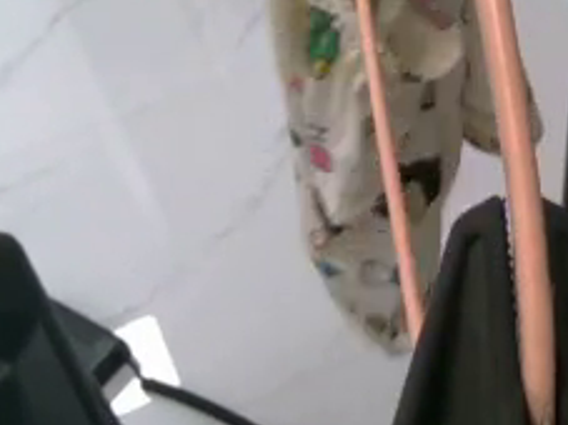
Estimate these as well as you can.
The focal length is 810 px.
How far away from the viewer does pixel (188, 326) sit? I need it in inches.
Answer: 56.4 in
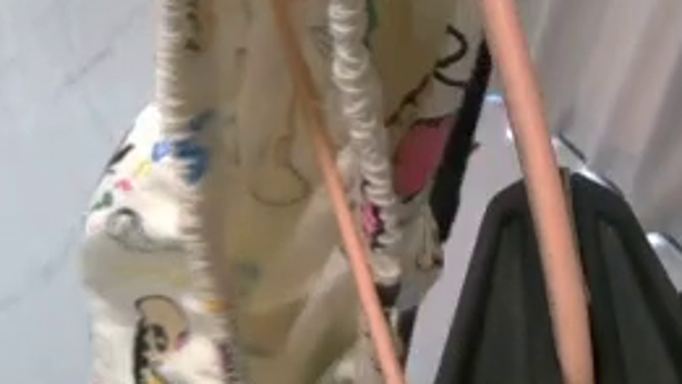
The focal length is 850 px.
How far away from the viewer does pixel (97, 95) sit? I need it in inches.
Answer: 72.2 in
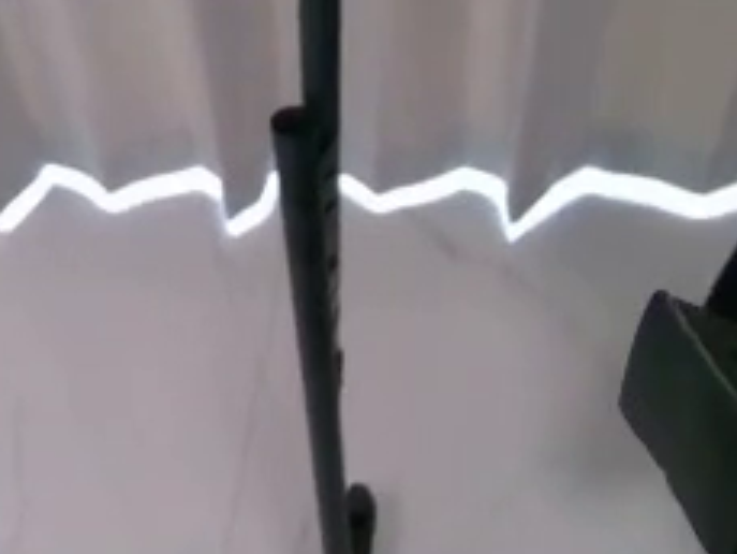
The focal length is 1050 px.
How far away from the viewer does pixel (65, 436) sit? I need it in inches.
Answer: 50.4 in
